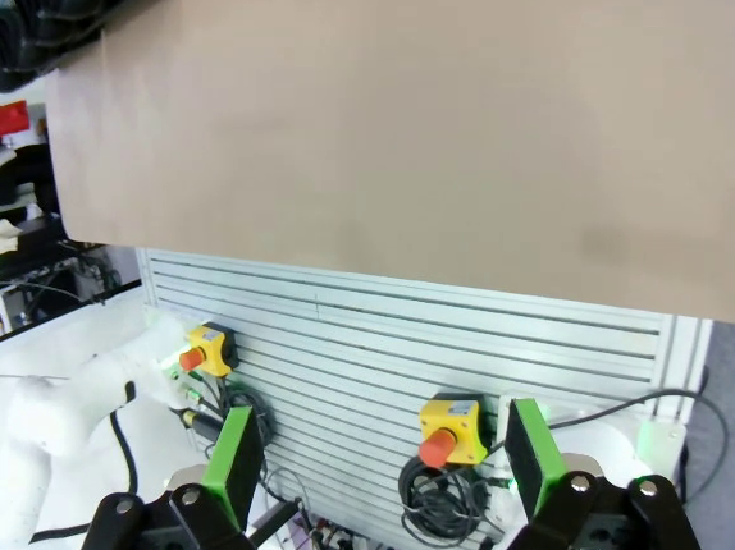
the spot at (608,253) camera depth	12.7 in.
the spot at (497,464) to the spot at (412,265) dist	12.8 in.
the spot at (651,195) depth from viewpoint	11.4 in.
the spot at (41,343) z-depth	37.7 in.
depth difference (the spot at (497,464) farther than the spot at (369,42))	7.6 in.
